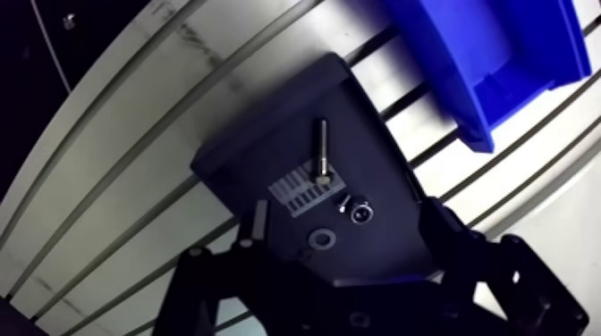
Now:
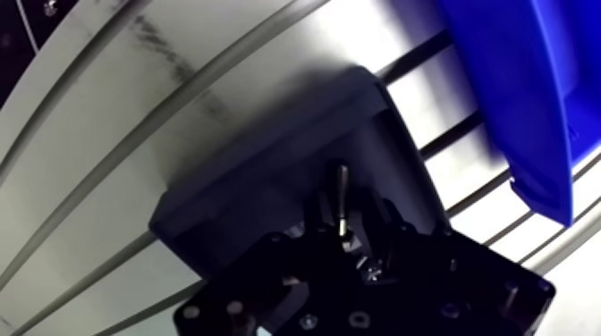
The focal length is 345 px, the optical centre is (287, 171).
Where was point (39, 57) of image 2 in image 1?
[107, 52]
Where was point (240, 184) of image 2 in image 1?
[255, 131]
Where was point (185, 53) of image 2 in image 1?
[216, 48]
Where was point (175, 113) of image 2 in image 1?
[209, 89]
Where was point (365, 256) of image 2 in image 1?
[348, 195]
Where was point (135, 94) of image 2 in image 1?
[181, 76]
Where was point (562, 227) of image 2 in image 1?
[522, 181]
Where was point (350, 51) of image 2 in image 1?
[326, 43]
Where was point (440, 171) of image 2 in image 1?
[401, 127]
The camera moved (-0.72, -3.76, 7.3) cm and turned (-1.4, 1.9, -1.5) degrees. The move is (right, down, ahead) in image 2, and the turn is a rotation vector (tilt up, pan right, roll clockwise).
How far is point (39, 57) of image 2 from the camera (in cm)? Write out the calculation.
Match in image 1: (107, 52)
Lens distortion: too large to triangulate
Depth ≈ 13.9 cm
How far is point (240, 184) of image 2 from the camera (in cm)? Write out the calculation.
Match in image 1: (255, 131)
Lens distortion: small
Without the rotation = (255, 131) rotated by (1.4, -1.9, 1.5) degrees = (244, 121)
Disparity in y = 121 − 184 = -63 px
Pixels from centre = 121 − 171 = -50 px
Depth = (focal length × move down − pixels from centre × move ahead) / disparity = (345 × (-3.76) − (-50) × 7.3) / (-63) = (-1297.2 − (-365)) / (-63) = -932.2 / (-63) = 14.8 cm
